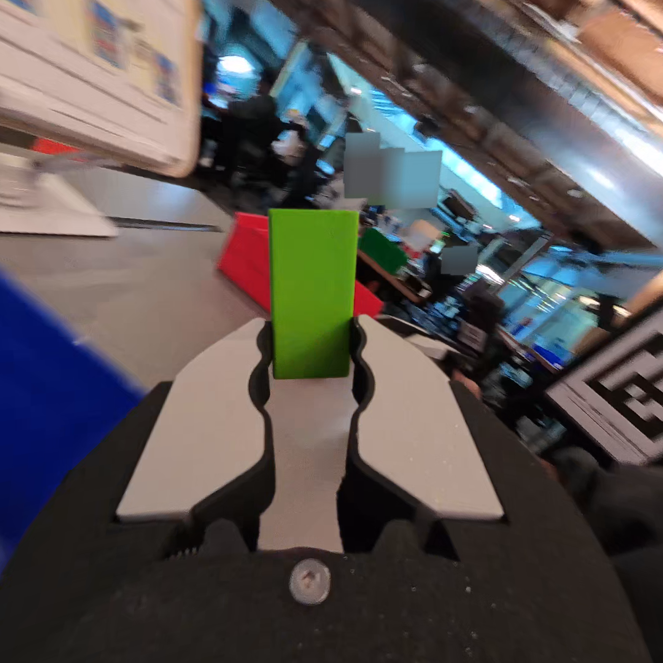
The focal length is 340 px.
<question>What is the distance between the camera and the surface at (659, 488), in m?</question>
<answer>I'd estimate 0.414 m.</answer>
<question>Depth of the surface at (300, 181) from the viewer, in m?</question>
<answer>2.441 m, roughly.</answer>
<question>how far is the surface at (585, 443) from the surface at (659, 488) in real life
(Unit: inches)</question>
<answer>Straight line: 13.4 in.</answer>
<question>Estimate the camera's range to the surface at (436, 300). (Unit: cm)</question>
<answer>It's about 364.1 cm away.</answer>
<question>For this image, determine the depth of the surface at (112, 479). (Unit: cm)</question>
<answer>Around 6.4 cm.</answer>
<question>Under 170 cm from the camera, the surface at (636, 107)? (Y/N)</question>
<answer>N</answer>
